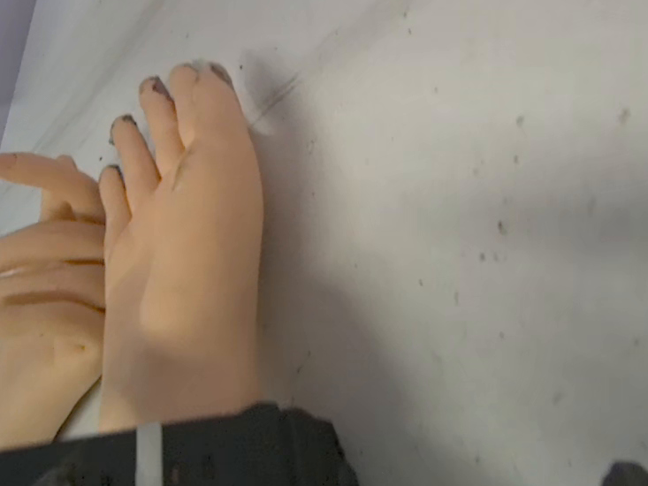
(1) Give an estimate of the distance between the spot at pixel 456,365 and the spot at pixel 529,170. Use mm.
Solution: About 47 millimetres
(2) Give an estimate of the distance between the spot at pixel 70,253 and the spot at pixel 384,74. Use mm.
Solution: About 164 millimetres
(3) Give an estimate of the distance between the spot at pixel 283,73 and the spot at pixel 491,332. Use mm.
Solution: About 125 millimetres
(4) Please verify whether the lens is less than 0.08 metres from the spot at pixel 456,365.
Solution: No
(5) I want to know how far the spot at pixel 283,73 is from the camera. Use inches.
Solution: About 8.7 inches
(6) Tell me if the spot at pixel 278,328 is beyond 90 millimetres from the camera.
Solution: Yes
